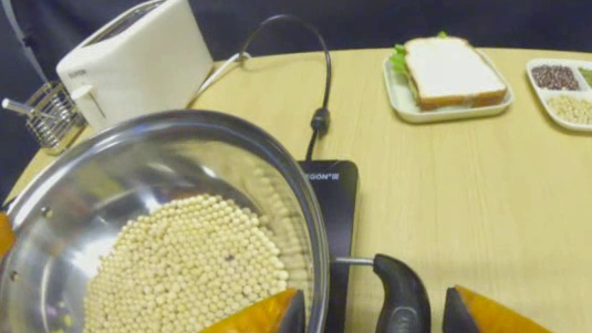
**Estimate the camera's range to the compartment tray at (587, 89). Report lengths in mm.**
About 339 millimeters

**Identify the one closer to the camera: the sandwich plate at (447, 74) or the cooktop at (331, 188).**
The cooktop

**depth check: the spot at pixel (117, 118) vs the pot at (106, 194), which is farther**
The spot at pixel (117, 118)

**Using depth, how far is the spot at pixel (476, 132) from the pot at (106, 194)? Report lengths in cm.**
About 38.5 centimeters

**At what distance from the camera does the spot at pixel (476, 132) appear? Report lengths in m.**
About 0.360 meters

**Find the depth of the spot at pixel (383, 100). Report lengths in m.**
About 0.435 meters

